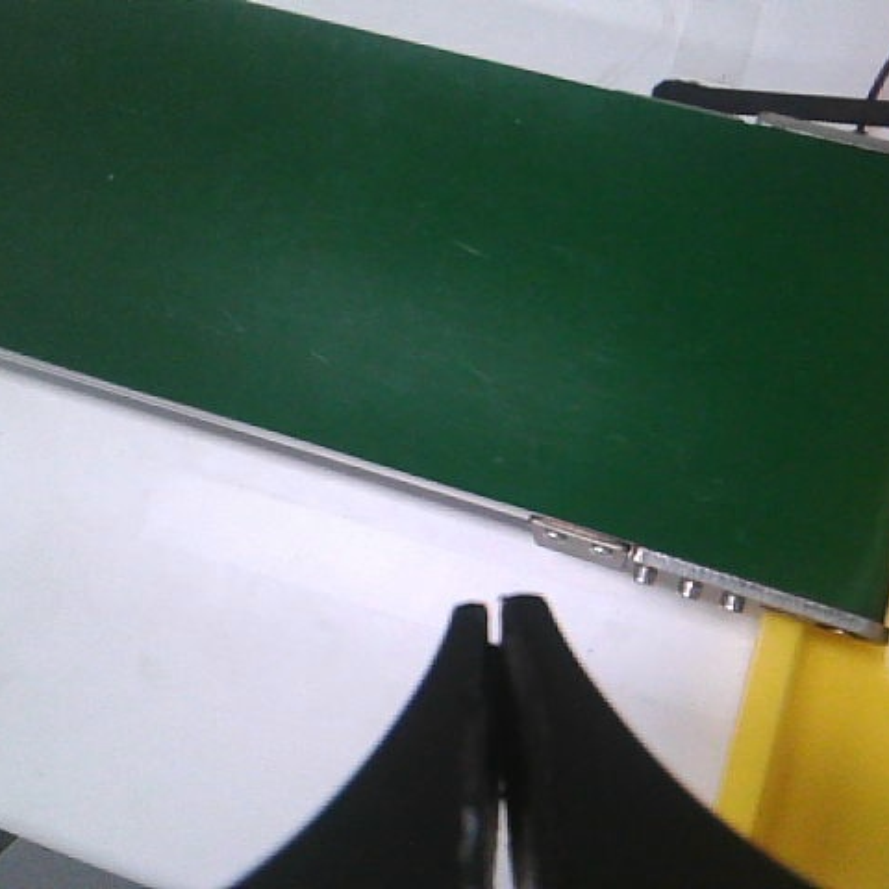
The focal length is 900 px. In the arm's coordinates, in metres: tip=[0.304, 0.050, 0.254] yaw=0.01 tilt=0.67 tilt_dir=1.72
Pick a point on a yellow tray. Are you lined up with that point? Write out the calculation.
Yellow tray: pixel (875, 786)
Spot straight below the gripper: (573, 690)
Gap right in the image ≈ 0.101 m
Gap up in the image ≈ -0.034 m
Image right, in the arm's axes = (cos(yaw), sin(yaw)) = (cos(0.01), sin(0.01)) = (1.000, 0.010)
Image up, in the arm's axes = (-sin(yaw), cos(yaw)) = (-0.010, 1.000)
Move = gap right · image right + gap up · image up = 0.101 · (1.000, 0.010) + (-0.034) · (-0.010, 1.000) = (0.101, -0.033) m
Target = tip + move = (0.304, 0.050) + (0.101, -0.033) = (0.405, 0.017) m
Distance to move = √(0.101² + (-0.033)²) = 0.106 m
Lined up (within 0.02 m)? 0.106 ≥ 0.02, so no
